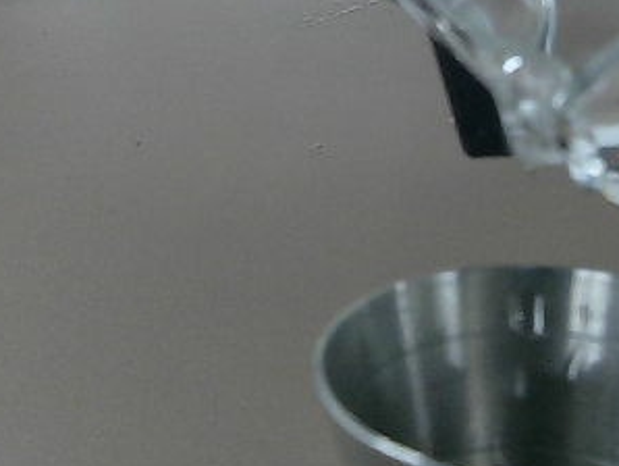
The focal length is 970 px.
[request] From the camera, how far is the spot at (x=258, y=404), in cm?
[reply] 34.5 centimeters from the camera.
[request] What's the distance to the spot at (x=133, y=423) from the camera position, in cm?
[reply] The depth is 35.1 centimeters.
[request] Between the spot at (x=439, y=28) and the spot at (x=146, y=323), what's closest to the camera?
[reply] The spot at (x=439, y=28), I think.
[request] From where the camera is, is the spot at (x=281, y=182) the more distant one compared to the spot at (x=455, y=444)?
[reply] yes
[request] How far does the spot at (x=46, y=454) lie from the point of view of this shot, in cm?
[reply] Estimated at 34.7 centimeters.
